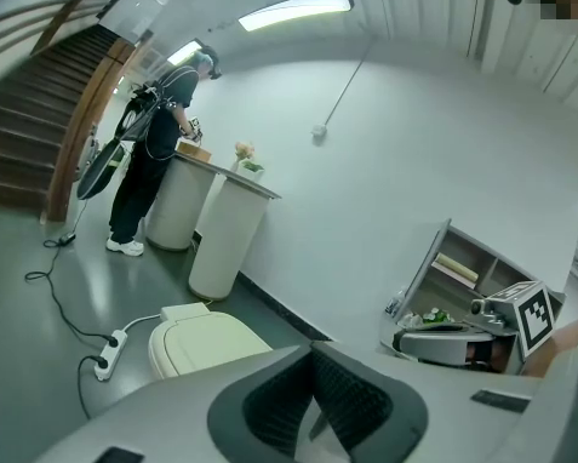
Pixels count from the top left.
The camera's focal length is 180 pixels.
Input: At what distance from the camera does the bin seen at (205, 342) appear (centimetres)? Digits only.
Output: 30.2
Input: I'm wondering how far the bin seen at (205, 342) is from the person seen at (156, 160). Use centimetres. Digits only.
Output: 132.1
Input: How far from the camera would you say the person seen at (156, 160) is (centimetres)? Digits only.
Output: 112.4
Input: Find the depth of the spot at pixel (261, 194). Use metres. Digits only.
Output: 1.093
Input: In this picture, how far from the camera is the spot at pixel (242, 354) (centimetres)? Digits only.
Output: 31.3
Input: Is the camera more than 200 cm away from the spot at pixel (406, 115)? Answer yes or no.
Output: no
